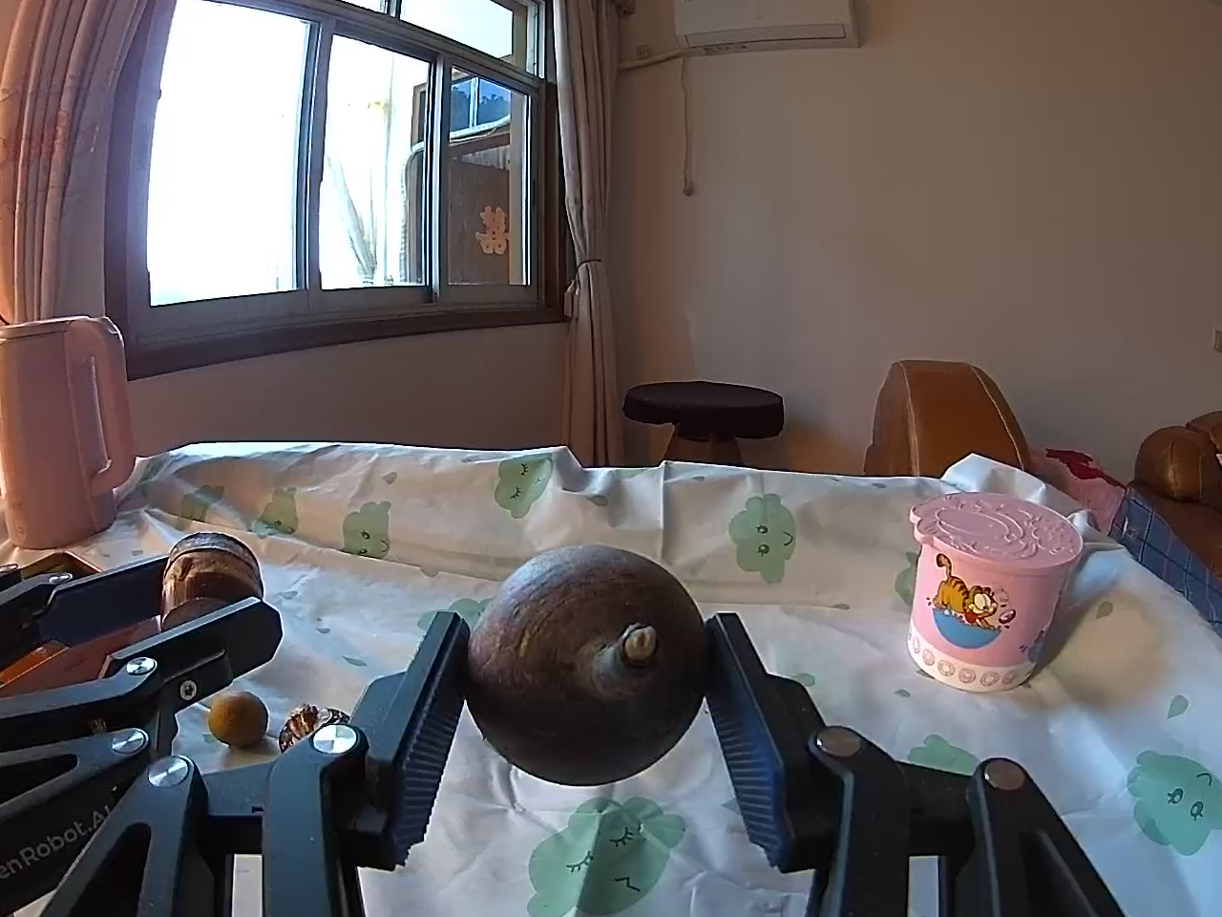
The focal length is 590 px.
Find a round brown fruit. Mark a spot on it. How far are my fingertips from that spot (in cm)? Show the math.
Where the fingertips would meet: pixel (585, 636), depth ≈ 12.9 cm
Round brown fruit: pixel (584, 661), depth ≈ 9.3 cm
Forward = object depth − fingertip depth = 9.3 − 12.9 = -3.6 cm
Right of the fingertips ≈ 0.0 cm
Down from the fingertips ≈ -0.6 cm
Distance = √(forward² + right² + down²) = √((-3.6)² + 0.0² + (-0.6)²) = 3.6 cm
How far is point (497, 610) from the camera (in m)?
0.107
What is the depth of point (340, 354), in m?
1.510
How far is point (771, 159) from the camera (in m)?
2.103
